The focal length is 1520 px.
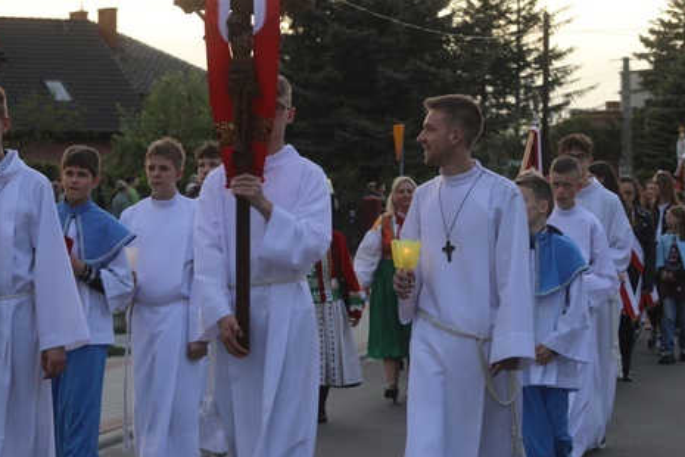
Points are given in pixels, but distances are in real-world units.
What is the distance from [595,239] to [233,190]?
371 centimetres

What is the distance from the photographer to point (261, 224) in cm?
647

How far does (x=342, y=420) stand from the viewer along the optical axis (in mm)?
12017

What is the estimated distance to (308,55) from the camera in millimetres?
41205

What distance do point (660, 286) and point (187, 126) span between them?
2421cm

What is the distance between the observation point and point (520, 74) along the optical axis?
78453mm

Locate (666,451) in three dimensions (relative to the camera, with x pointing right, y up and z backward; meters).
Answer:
(2.23, -1.53, -10.48)

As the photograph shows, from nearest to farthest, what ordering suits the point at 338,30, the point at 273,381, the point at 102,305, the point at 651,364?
the point at 273,381
the point at 102,305
the point at 651,364
the point at 338,30

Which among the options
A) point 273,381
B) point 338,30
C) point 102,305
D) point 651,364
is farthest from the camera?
point 338,30

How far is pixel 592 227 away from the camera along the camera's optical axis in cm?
936

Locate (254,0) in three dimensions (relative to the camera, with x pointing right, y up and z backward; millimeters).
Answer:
(-379, 976, -6511)

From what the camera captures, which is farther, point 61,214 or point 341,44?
point 341,44

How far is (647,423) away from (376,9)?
30.0 meters

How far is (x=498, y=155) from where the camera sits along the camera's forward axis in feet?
197

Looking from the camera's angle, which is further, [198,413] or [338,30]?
[338,30]

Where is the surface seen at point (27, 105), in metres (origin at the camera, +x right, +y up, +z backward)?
(-8.48, 3.31, -41.03)

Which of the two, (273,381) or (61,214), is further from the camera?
(61,214)

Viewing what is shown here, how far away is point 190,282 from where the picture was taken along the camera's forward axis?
9188mm

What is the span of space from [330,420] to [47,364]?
5700 millimetres

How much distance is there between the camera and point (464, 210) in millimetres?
6626

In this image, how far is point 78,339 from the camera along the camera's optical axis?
21.6ft

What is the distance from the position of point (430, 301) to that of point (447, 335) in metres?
0.17

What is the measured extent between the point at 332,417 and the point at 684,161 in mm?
14205
